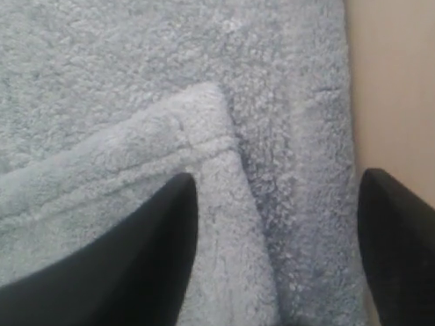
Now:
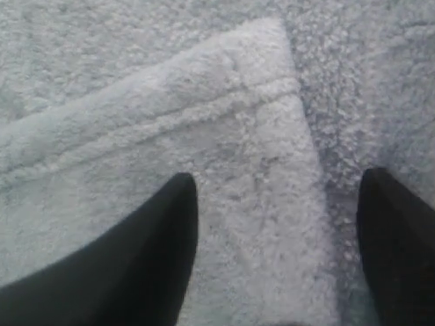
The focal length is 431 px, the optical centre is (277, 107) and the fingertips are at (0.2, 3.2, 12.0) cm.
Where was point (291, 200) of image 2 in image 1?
[233, 244]
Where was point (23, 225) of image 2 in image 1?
[16, 266]
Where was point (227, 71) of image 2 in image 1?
[174, 131]
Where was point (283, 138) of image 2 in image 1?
[223, 190]
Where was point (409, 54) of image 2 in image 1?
[320, 114]
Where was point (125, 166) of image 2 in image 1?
[97, 215]
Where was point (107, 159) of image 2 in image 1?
[81, 209]
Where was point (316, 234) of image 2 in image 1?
[255, 272]
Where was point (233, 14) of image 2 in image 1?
[179, 78]
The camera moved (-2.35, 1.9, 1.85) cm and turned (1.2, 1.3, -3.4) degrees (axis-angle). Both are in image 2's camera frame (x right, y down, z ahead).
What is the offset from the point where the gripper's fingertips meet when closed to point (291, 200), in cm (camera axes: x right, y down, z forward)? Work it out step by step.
Same point in image 1: (233, 244)
Lens distortion: small
Without the rotation = (233, 244) rotated by (-1.2, -1.3, 3.4) degrees = (214, 251)
Shift in x = 214 - 291 = -77 px
Pixels from centre = 214 - 277 = -63 px
Depth = (focal length * move right - pixels from centre * move ahead) / shift = (431 * (-2.35) - (-63) * 1.85) / (-77) = (-1012.85 - (-116.55)) / (-77) = -896.3 / (-77) = 11.6 cm
Right of the camera = (x - centre x) * depth / focal length = (291 - 277) * 11.6 / 431 = 0.4 cm
Down from the camera = (y - centre y) * depth / focal length = (200 - 107) * 11.6 / 431 = 2.5 cm
Offset = (right, down, depth) - fingertips = (0.4, 2.5, 11.6) - (0.2, 3.2, 12.0) = (0.2, -0.7, -0.4) cm
Is that point where the fingertips would close? yes
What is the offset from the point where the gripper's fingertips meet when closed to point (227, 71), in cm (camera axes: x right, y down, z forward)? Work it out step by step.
Same point in image 1: (174, 131)
Lens distortion: small
Without the rotation = (174, 131) rotated by (-1.2, -1.3, 3.4) degrees = (162, 134)
Shift in x = 162 - 227 = -65 px
Pixels from centre = 162 - 277 = -115 px
Depth = (focal length * move right - pixels from centre * move ahead) / shift = (431 * (-2.35) - (-115) * 1.85) / (-65) = (-1012.85 - (-212.75)) / (-65) = -800.1 / (-65) = 12.3 cm
Right of the camera = (x - centre x) * depth / focal length = (227 - 277) * 12.3 / 431 = -1.4 cm
Down from the camera = (y - centre y) * depth / focal length = (71 - 107) * 12.3 / 431 = -1.0 cm
Offset = (right, down, depth) - fingertips = (-1.4, -1.0, 12.3) - (0.2, 3.2, 12.0) = (-1.6, -4.2, 0.3) cm
Is that point where the fingertips would close? no
